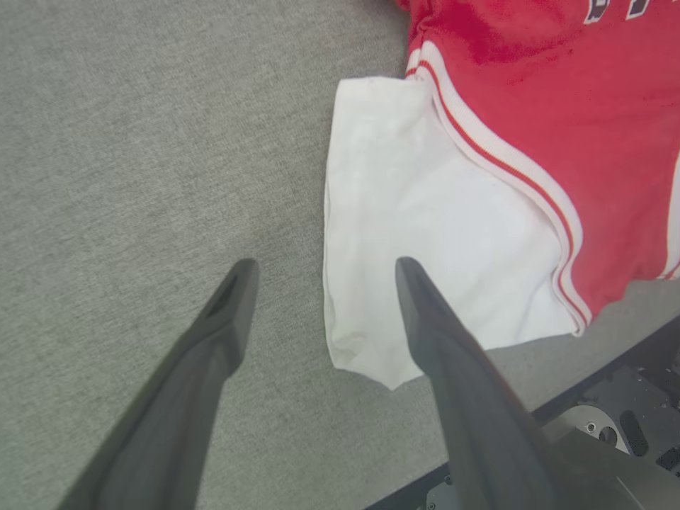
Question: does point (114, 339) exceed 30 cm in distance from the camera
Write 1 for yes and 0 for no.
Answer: 0

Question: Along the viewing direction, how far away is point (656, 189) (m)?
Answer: 0.179 m

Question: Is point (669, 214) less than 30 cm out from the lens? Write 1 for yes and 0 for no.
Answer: 1

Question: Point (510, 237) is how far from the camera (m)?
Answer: 0.168 m

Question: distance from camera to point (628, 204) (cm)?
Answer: 17.4 cm

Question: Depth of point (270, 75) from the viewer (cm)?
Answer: 16.3 cm

